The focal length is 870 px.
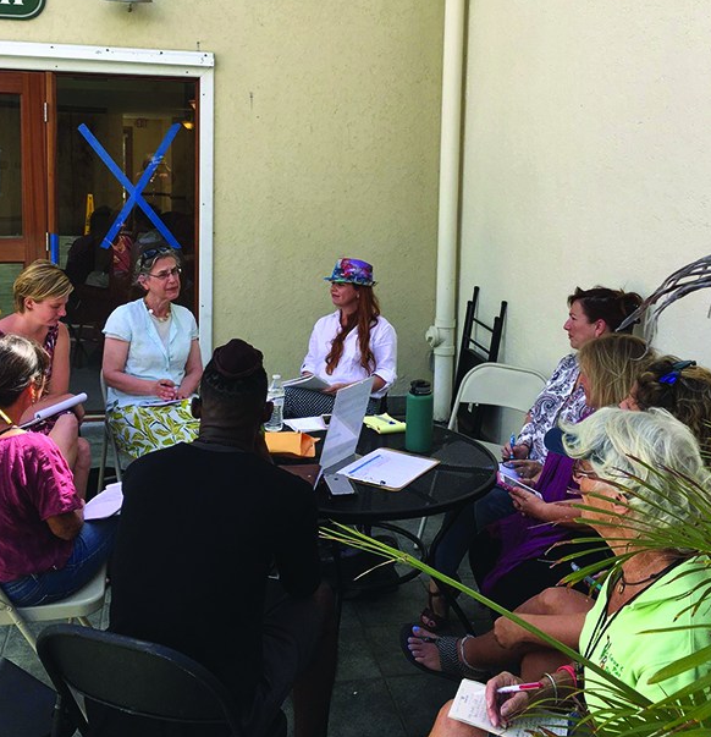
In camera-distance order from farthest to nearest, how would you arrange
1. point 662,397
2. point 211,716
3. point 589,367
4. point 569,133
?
point 569,133 > point 589,367 > point 662,397 > point 211,716

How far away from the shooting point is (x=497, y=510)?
3.54m

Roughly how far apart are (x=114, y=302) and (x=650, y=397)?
13.7ft

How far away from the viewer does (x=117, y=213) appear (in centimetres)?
578

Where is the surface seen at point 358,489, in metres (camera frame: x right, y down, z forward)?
(0.01, 0.42, 3.00)

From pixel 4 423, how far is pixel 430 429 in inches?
61.7

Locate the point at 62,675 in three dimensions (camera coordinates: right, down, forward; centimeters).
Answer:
(-67, 71, 201)

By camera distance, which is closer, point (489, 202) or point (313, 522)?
point (313, 522)

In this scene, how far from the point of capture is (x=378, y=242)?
6.08 m

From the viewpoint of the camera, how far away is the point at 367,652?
3.36m

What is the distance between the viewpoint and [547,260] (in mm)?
4700

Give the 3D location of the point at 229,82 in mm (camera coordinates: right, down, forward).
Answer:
(-821, -1855, 5636)

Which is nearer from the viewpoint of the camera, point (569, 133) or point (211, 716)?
point (211, 716)

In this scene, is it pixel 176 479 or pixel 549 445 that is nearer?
pixel 176 479

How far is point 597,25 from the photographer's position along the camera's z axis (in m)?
4.08

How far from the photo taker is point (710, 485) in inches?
76.7

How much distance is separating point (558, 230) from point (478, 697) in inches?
118

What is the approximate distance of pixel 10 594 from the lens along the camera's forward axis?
265 centimetres

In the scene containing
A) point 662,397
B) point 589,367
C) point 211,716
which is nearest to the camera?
point 211,716

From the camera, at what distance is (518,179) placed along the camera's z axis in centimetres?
508

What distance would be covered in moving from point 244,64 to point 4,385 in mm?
3643

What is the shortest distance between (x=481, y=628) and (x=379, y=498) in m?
0.97

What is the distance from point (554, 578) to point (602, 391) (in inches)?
26.8
